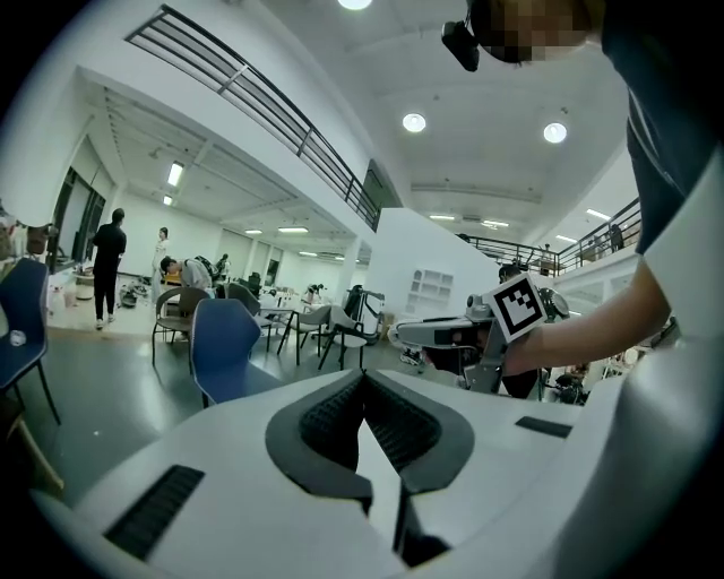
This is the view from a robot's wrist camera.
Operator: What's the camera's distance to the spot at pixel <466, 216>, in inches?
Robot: 314.6 inches
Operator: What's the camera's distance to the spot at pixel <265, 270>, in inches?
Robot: 265.2 inches
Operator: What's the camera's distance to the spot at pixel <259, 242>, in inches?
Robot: 246.8 inches
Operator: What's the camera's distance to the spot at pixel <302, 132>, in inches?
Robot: 99.3 inches
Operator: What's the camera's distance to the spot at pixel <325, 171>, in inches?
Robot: 125.4 inches
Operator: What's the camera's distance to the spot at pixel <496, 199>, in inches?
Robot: 235.3 inches
